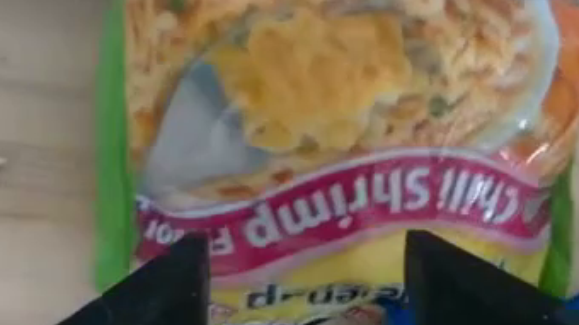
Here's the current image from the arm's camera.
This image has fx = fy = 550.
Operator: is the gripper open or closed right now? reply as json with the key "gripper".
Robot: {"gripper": "open"}
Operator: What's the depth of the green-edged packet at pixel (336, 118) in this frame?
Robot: 116 mm
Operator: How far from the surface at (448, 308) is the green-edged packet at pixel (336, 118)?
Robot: 45 mm
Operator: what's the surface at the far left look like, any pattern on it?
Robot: it's a pale, light brown surface with faint streaks like wood grain.
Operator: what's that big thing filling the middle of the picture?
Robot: a packet of chili shrimp flavor food
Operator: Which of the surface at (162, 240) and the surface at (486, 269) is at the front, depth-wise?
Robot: The surface at (486, 269)
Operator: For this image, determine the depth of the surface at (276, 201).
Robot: 116 mm
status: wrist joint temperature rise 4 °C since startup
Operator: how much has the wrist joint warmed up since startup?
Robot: it's warmed up by 4 °C since startup.
